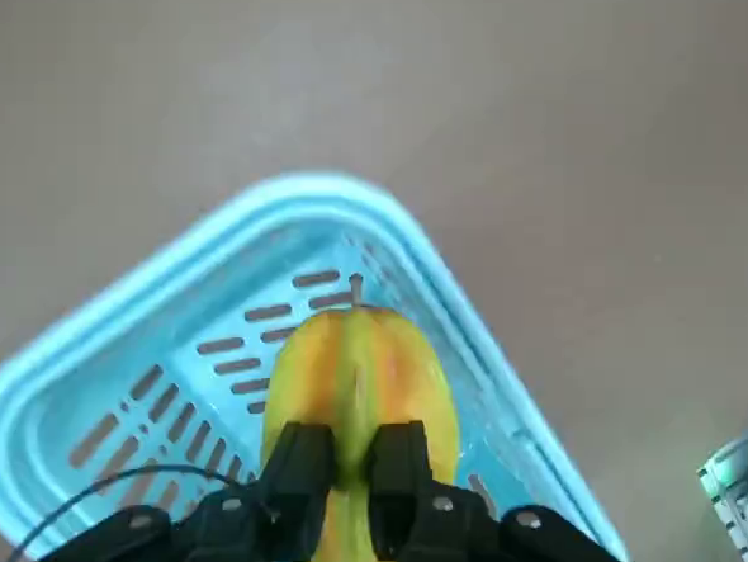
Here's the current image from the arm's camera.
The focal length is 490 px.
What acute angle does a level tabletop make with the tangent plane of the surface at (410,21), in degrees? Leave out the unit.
0
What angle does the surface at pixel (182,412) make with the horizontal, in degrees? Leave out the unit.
87
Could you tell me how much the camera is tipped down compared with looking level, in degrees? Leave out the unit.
77
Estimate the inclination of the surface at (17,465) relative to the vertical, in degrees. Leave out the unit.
15
